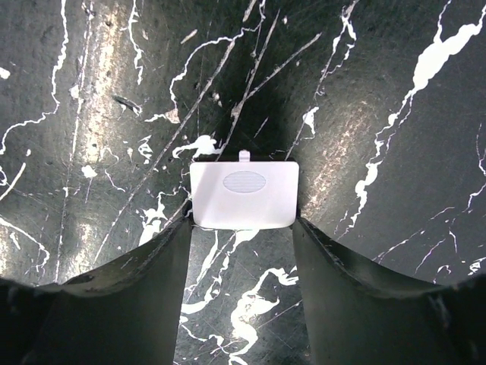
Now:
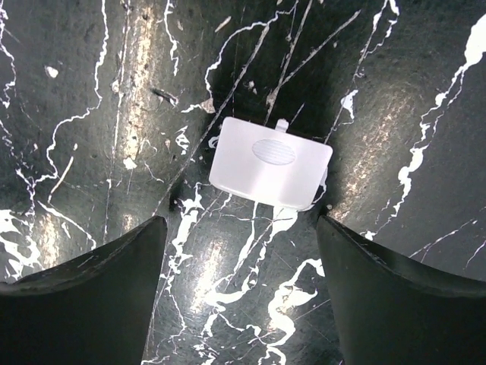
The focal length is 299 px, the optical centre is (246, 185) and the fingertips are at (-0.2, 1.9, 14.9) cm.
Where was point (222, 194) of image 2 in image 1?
[186, 204]
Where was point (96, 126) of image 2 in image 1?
[52, 132]
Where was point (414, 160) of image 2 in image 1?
[370, 175]
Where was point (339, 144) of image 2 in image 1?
[300, 158]
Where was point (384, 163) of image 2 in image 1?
[342, 177]
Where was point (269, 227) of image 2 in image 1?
[232, 237]
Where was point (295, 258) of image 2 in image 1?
[257, 267]
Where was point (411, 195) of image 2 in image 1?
[366, 207]
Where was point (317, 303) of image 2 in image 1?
[279, 311]
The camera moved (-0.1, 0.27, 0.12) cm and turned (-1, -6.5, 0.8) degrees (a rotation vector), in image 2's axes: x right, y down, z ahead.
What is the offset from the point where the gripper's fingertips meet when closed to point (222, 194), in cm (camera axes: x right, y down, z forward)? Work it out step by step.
In image 1: (186, 204)
Lens distortion: small
With the camera's turn undone = (186, 204) rotated by (1, 6.5, -0.8) degrees = (221, 199)
Disparity in y = 199 - 194 = 5 px, too small to triangulate
Estimated depth ~ 14.8 cm
Right of the camera = (x - centre x) * depth / focal length = (222 - 246) * 14.8 / 299 = -1.2 cm
Down from the camera = (y - centre y) * depth / focal length = (194 - 185) * 14.8 / 299 = 0.4 cm
From the fingertips = (right, down, depth) - fingertips = (-1.2, 0.4, 14.8) - (-0.2, 1.9, 14.9) = (-1.0, -1.5, -0.1) cm
Between the fingers? maybe
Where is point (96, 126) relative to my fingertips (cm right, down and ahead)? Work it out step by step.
In image 1: (52, 132)
Lens distortion: small
With the camera's turn undone = (52, 132) rotated by (1, 6.5, -0.8) degrees = (96, 132)
Disparity in y = 132 - 126 = 6 px, too small to triangulate
Estimated depth ~ 13.5 cm
Right of the camera = (x - centre x) * depth / focal length = (96 - 246) * 13.5 / 299 = -6.8 cm
Down from the camera = (y - centre y) * depth / focal length = (126 - 185) * 13.5 / 299 = -2.7 cm
From the fingertips = (right, down, depth) - fingertips = (-6.8, -2.7, 13.5) - (-0.2, 1.9, 14.9) = (-6.6, -4.6, -1.4) cm
Between the fingers? no
